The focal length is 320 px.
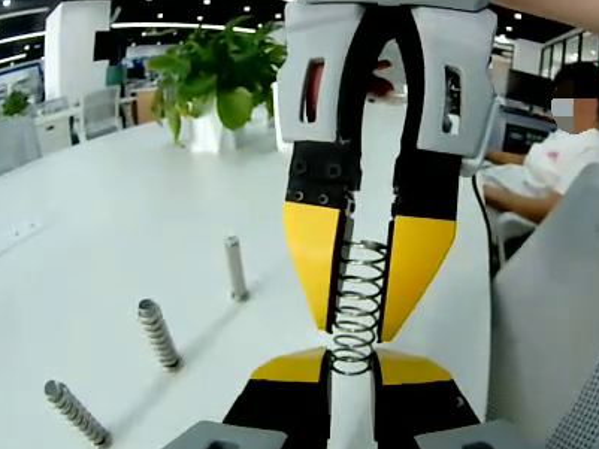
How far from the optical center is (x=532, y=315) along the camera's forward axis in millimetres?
195

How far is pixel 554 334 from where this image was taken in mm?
163

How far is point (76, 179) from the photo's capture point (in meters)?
0.559

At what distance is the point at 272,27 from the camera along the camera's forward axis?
0.599 meters

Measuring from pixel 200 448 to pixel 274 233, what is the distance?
1.039 feet

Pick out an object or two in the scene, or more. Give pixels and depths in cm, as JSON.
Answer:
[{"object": "bare pin", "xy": [236, 270], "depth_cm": 25.2}]

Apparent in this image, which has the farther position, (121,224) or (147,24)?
(147,24)

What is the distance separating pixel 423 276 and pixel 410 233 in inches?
0.61

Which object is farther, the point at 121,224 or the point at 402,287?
the point at 121,224

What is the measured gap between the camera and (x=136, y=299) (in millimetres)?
260

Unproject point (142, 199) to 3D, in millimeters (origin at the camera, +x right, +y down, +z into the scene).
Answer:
(-251, -38, 460)

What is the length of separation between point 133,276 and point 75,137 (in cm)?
299.4

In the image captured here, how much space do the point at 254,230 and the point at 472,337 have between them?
262 mm

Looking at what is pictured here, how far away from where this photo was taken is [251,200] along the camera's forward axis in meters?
0.451

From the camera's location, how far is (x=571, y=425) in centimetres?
10.8

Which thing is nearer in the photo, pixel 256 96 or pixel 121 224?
pixel 121 224

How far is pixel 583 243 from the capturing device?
0.554ft

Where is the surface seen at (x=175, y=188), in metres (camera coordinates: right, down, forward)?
(-0.207, -0.057, 0.497)
